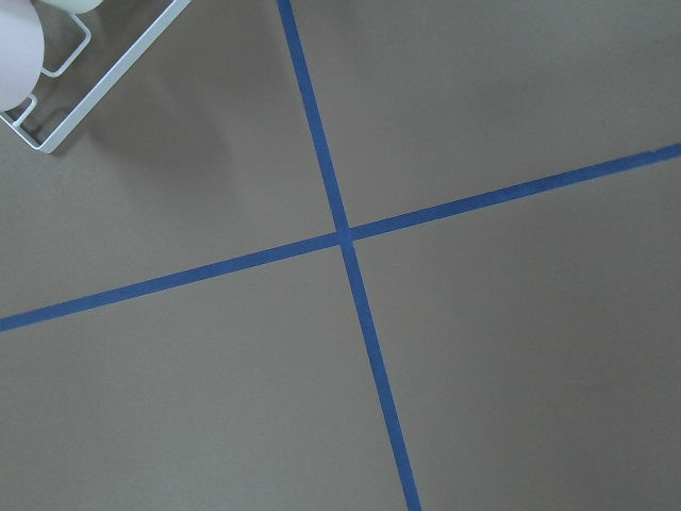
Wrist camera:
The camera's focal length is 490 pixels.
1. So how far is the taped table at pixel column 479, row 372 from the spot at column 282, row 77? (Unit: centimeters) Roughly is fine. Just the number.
26
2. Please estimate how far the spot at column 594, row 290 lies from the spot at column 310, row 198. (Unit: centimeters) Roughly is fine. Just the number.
22
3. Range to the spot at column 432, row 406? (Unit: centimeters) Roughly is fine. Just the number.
37
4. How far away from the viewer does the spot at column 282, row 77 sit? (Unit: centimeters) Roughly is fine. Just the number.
37
